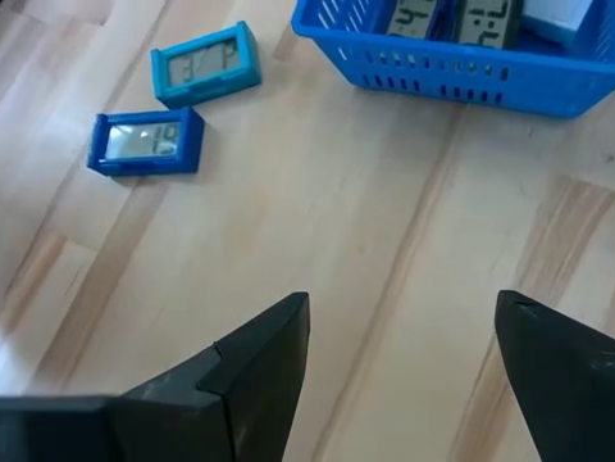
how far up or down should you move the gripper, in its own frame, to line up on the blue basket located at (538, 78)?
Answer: It's 58mm up in the gripper's frame.
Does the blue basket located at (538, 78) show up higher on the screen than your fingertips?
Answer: Yes.
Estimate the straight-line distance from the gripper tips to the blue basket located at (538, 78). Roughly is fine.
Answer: The fingertips are 124mm from the blue basket.
